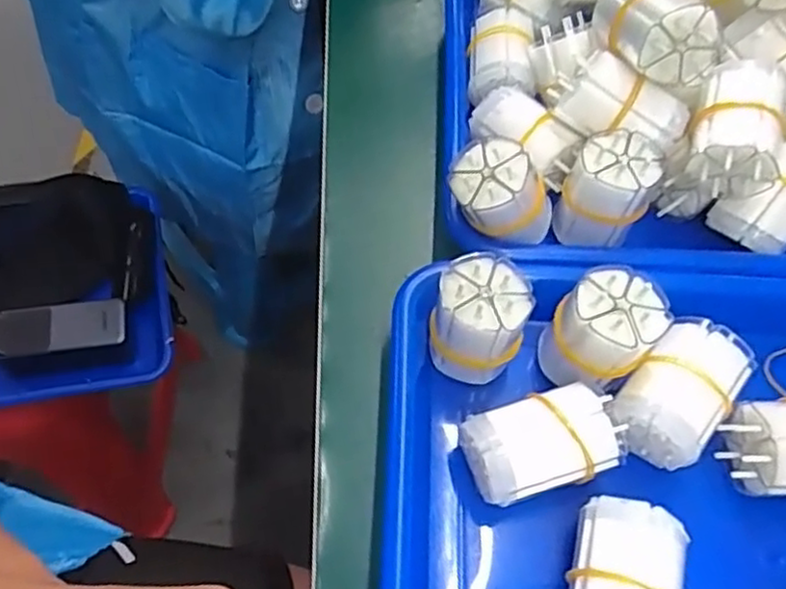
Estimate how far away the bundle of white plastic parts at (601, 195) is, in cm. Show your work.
Opposite edges: (607, 131), (607, 247)
Physical size: about 5.9 cm
Size in pixels = 247 - 131 = 116 px
Focal length: about 690 px
Distance from the camera = focal length * physical size / size in pixels = 690 * 5.9 / 116 = 35.1 cm
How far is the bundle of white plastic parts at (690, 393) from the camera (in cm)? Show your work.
Opposite edges: (725, 326), (637, 456)
Physical size: about 7.0 cm
Size in pixels = sqrt((725 - 637)^2 + (456 - 326)^2) = 157 px
Distance from the camera = focal length * physical size / size in pixels = 690 * 7.0 / 157 = 30.8 cm
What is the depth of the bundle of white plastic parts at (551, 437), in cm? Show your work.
Opposite edges: (471, 473), (621, 426)
Physical size: about 6.7 cm
Size in pixels = sqrt((621 - 471)^2 + (473 - 426)^2) = 157 px
Distance from the camera = focal length * physical size / size in pixels = 690 * 6.7 / 157 = 29.4 cm
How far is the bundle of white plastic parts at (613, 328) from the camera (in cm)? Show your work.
Opposite edges: (645, 277), (555, 384)
Physical size: about 6.3 cm
Size in pixels = sqrt((645 - 555)^2 + (384 - 277)^2) = 140 px
Distance from the camera = focal length * physical size / size in pixels = 690 * 6.3 / 140 = 31.1 cm
